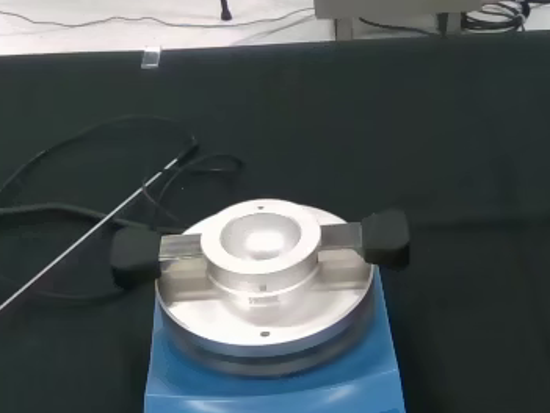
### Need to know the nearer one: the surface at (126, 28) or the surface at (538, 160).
The surface at (538, 160) is nearer.

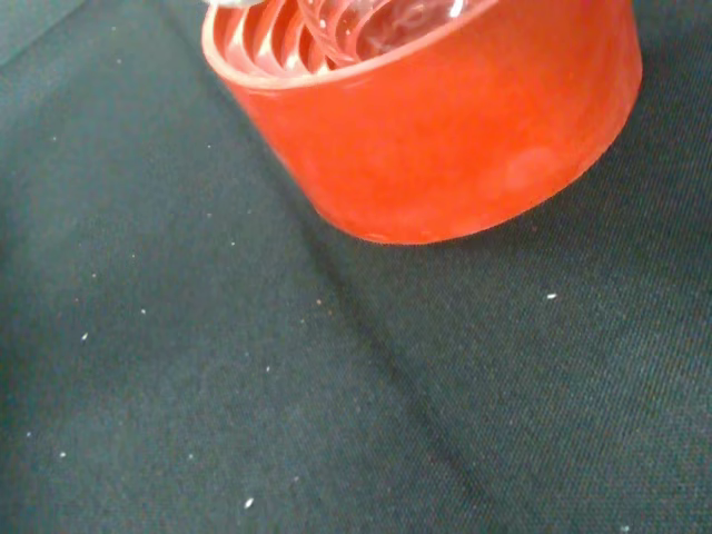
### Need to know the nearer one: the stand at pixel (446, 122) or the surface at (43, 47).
The stand at pixel (446, 122) is nearer.

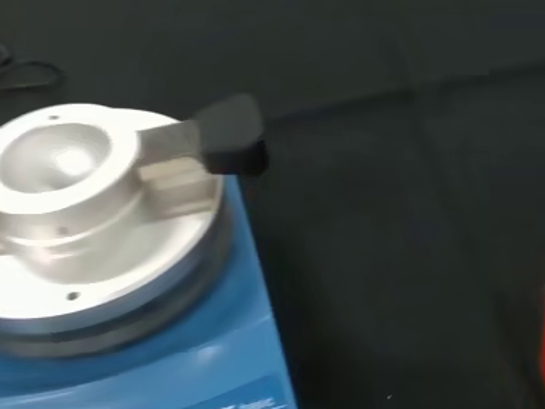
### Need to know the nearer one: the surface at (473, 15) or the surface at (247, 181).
The surface at (247, 181) is nearer.

